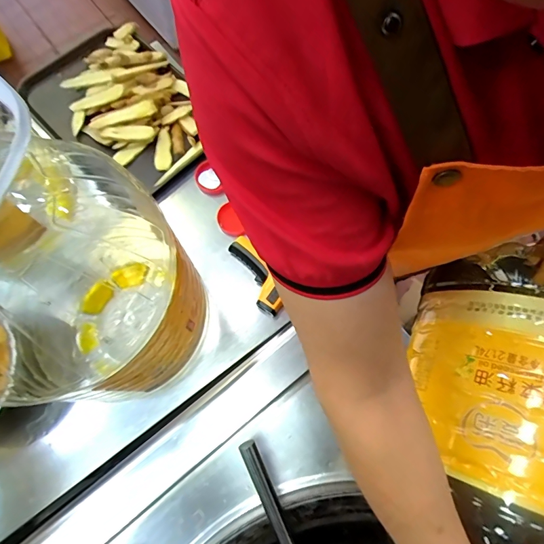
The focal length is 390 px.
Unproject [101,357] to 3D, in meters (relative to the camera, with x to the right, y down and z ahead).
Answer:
(-0.292, 0.147, 0.661)

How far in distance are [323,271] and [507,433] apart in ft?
0.99

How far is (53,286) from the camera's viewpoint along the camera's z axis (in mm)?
642

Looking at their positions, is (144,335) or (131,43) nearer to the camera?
(144,335)

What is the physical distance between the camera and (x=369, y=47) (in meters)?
0.18

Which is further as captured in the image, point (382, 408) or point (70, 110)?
point (70, 110)

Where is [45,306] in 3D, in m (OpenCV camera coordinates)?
(-0.377, 0.057, 0.643)

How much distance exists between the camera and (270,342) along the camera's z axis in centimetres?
66.5

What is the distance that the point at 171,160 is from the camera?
2.539 feet

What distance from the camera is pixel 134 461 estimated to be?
60.0cm

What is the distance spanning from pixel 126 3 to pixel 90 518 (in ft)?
7.26

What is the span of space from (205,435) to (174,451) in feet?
0.17

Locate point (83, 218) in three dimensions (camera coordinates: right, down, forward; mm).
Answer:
(-292, -82, 597)

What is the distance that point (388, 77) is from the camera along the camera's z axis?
18.9 centimetres

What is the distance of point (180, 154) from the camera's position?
2.563 feet

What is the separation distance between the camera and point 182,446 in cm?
60.1

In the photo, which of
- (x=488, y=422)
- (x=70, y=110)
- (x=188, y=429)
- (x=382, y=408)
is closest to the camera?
(x=382, y=408)

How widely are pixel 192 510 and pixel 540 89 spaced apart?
68.5 cm

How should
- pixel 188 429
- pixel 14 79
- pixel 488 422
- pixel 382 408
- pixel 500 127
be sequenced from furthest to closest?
pixel 14 79 > pixel 188 429 > pixel 488 422 > pixel 382 408 > pixel 500 127

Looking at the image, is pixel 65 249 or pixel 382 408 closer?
pixel 382 408

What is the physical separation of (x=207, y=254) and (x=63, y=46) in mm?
1328

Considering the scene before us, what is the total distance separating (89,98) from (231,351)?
1.912 feet

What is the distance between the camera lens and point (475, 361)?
0.43m
